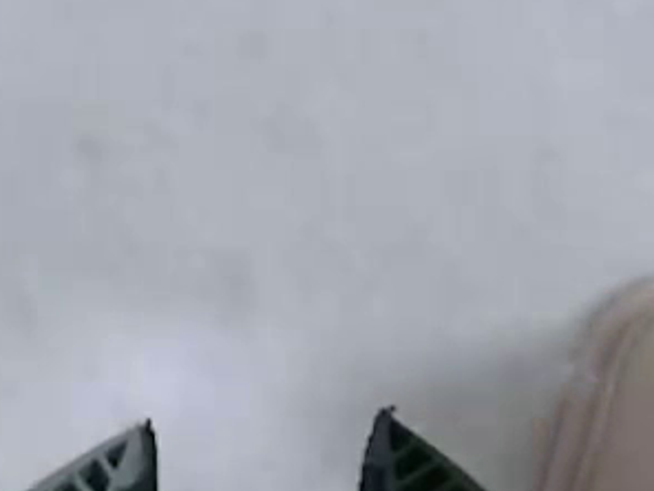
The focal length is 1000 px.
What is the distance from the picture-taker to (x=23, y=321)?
15.3 centimetres

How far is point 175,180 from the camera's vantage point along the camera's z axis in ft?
0.519

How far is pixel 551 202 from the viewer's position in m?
0.171

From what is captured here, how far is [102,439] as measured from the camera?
0.509 feet

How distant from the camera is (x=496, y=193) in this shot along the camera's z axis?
169 millimetres

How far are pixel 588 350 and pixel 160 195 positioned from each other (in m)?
0.076

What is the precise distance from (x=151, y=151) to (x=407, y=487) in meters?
0.071

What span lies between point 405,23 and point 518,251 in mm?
42

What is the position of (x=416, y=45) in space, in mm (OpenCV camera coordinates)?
(14, -32, 166)

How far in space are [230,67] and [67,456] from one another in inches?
2.65

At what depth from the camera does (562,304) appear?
171mm

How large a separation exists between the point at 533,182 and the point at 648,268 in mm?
24

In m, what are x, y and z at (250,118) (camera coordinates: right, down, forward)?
(-0.012, -0.020, 0.161)

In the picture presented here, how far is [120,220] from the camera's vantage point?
156 millimetres

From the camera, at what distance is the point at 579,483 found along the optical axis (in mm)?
166

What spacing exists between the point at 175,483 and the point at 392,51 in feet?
0.256

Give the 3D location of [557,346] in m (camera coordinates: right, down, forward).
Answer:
(0.038, 0.017, 0.171)

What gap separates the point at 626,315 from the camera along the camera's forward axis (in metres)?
0.172
